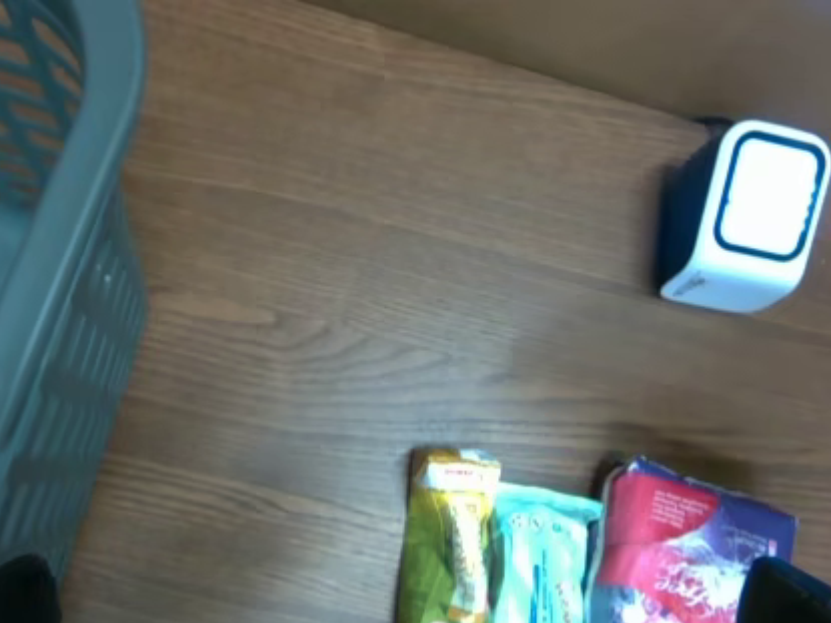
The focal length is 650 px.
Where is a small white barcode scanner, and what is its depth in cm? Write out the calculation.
Location: (747, 191)
Opposite edges: (717, 309), (764, 122)
Size in pixels = sqrt((764 - 717)**2 + (309 - 122)**2) = 193 px
True size ~ 13.8 cm
Distance from the camera = focal length * true size / size in pixels = 650 * 13.8 / 193 = 46.5 cm
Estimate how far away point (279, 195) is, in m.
0.487
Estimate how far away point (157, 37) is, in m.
0.494
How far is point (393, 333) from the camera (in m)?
0.483
